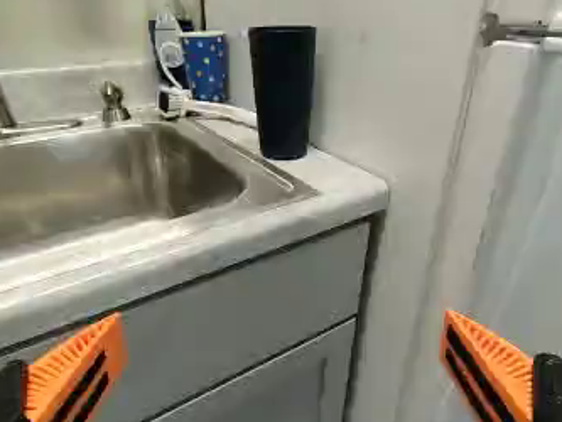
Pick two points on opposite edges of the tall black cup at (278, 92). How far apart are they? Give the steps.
Physical span: about 7.7 cm
Edges: (253, 92), (313, 92)
Span in the image = 313 - 253 = 60 px
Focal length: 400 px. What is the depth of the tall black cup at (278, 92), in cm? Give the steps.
Depth = focal length * physical span / span in the image = 400 * 7.7 / 60 = 51.3 cm
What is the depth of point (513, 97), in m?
0.348
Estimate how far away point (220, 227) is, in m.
0.408
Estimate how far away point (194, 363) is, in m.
0.444
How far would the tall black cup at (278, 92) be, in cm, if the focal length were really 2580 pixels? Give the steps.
Depth = focal length * physical span / span in the image = 2580 * 7.7 / 60 = 331.1 cm
